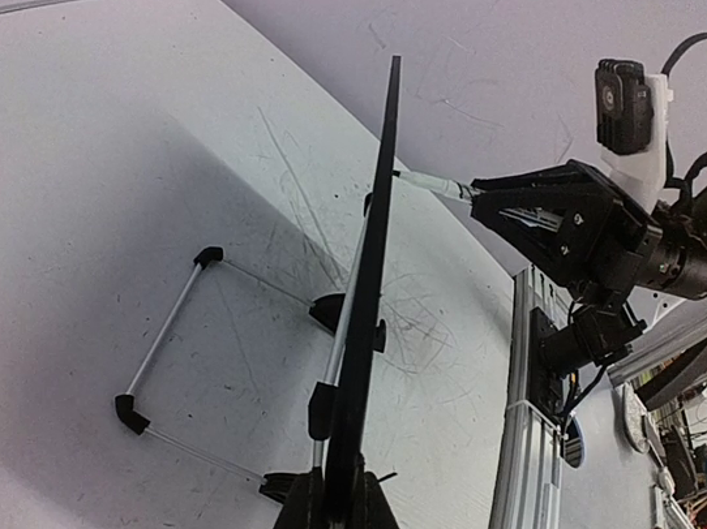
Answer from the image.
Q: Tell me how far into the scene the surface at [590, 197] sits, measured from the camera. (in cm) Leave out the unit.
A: 23.2
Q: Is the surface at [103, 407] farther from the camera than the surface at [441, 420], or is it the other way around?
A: surface at [441, 420]
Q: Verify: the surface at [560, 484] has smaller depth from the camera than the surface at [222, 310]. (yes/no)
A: no
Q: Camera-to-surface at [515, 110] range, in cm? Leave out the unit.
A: 59.3
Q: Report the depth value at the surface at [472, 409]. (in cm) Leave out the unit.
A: 44.2
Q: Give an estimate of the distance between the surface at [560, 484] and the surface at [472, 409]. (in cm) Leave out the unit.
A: 16.4
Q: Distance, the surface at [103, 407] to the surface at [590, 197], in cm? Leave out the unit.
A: 30.7
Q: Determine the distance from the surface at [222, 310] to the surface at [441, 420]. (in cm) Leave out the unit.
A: 23.2
